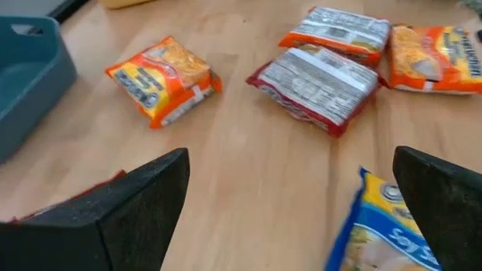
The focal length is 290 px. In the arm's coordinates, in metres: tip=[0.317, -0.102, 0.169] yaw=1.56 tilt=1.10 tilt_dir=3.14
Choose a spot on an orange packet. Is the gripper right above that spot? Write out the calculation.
Orange packet: pixel (435, 61)
Spot straight below the gripper: below the image
Error right in the image ≈ 0.197 m
Error up in the image ≈ 0.228 m
Image right, in the arm's axes = (cos(yaw), sin(yaw)) = (cos(1.56), sin(1.56)) = (0.011, 1.000)
Image up, in the arm's axes = (-sin(yaw), cos(yaw)) = (-1.000, 0.011)
Move = error right × image right + error up × image up = 0.197 × (0.011, 1.000) + 0.228 × (-1.000, 0.011) = (-0.226, 0.200) m
Target = tip + move = (0.317, -0.102) + (-0.226, 0.200) = (0.091, 0.098) m
Length of the move = √((-0.226)² + 0.200²) = 0.302 m
Lined up (within 0.02 m)? 0.302 ≥ 0.02, so no
